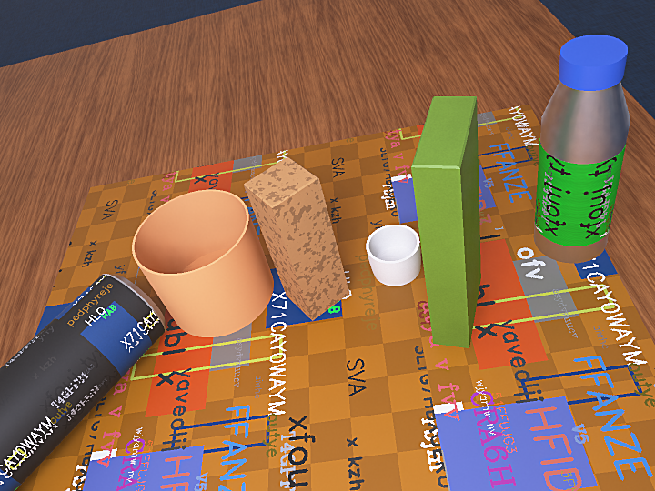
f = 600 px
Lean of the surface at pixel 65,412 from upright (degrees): 7
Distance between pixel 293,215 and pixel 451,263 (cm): 8.7
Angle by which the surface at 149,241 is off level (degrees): 89
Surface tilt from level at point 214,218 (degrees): 89
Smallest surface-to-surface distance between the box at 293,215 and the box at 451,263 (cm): 5.9
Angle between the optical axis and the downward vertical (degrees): 46
